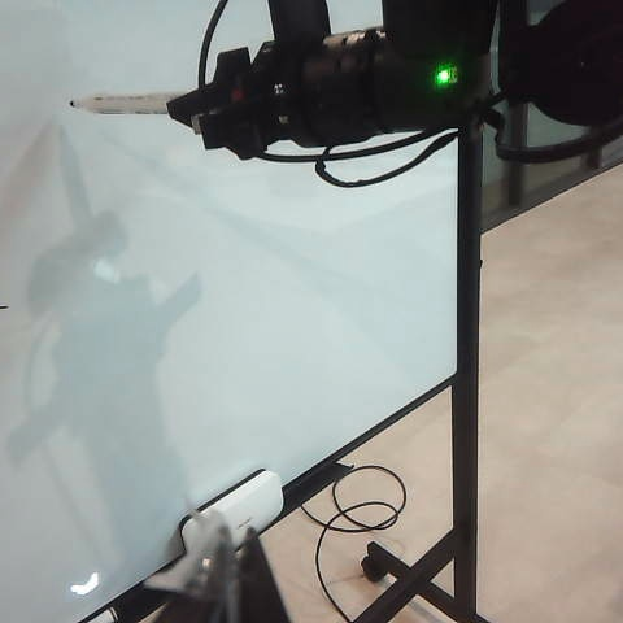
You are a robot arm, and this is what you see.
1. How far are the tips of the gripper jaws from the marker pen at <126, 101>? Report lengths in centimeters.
40.2 cm
